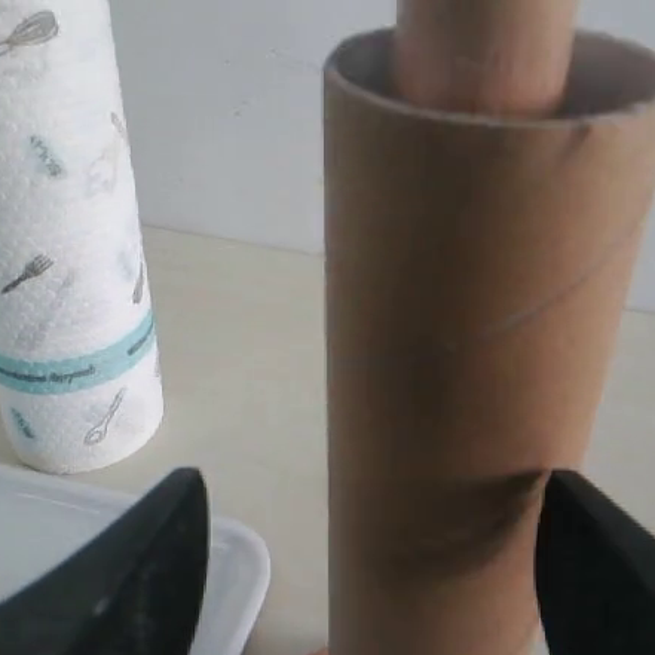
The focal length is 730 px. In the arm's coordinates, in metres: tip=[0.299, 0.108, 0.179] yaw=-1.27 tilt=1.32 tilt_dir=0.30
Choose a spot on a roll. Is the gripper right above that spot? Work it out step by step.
Roll: at (20, 125)
Going straight down, the gripper lands at: (379, 518)
Gap right in the image ≈ -0.133 m
Gap up in the image ≈ 0.189 m
Image right, in the arm's axes = (cos(yaw), sin(yaw)) = (cos(-1.27), sin(-1.27)) = (0.296, -0.955)
Image up, in the arm's axes = (-sin(yaw), cos(yaw)) = (0.955, 0.296)
Move = gap right × image right + gap up × image up = -0.133 × (0.296, -0.955) + 0.189 × (0.955, 0.296) = (0.141, 0.183) m
New position = tip + move = (0.299, 0.108) + (0.141, 0.183) = (0.440, 0.291) m
Length of the move = √(0.141² + 0.183²) = 0.231 m
Lined up (within 0.02 m)? 0.231 ≥ 0.02, so no
